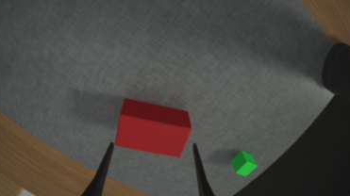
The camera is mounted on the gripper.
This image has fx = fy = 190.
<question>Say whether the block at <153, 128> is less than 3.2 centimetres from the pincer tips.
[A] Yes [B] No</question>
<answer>B</answer>
